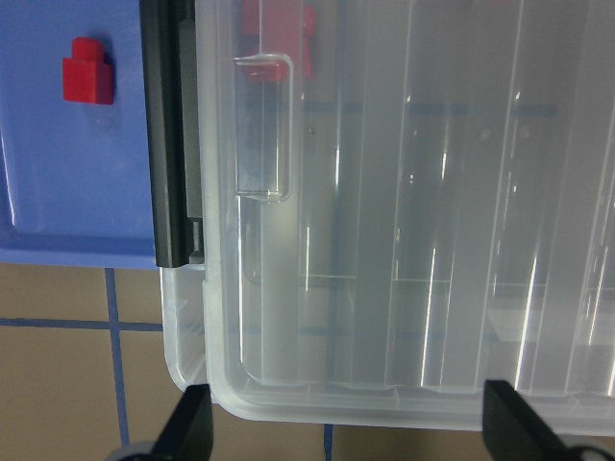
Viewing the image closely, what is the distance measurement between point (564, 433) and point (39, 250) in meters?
0.483

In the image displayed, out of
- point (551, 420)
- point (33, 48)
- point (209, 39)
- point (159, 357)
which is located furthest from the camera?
point (159, 357)

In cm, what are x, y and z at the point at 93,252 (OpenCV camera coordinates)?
(-21.8, 2.0, 45.0)

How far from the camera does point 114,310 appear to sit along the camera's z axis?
489 millimetres

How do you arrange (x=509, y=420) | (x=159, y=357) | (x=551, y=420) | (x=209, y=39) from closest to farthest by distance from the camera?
(x=509, y=420), (x=209, y=39), (x=551, y=420), (x=159, y=357)

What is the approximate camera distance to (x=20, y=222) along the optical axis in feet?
1.522

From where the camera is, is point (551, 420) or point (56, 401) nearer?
point (551, 420)

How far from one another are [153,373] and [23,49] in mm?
359

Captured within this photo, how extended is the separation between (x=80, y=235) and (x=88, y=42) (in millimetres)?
191

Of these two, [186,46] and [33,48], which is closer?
[186,46]

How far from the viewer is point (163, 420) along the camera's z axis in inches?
20.51

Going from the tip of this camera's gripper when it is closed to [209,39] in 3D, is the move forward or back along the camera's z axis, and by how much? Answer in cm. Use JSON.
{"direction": "forward", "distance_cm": 9.3}

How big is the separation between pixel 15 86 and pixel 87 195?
12.2 cm

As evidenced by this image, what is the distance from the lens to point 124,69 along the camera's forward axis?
1.405 feet

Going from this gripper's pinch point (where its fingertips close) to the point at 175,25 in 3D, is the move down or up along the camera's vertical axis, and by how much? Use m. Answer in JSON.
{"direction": "up", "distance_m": 0.175}

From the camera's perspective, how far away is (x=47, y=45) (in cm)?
42.4

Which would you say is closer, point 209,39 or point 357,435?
point 209,39

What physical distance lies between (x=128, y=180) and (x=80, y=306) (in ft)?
0.511

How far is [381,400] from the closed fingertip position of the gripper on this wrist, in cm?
15.5

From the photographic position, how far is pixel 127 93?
1.421 ft

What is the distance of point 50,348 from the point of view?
1.649ft

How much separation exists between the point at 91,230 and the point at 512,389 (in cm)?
44.2

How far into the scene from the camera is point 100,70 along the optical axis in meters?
0.407

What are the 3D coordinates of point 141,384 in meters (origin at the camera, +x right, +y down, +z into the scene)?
(-0.193, 0.175, 0.511)

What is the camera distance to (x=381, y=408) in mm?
298

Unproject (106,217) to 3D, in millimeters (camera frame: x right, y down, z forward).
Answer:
(-211, -15, 462)

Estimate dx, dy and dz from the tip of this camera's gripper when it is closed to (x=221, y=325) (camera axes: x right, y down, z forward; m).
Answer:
(-0.071, 0.004, 0.133)
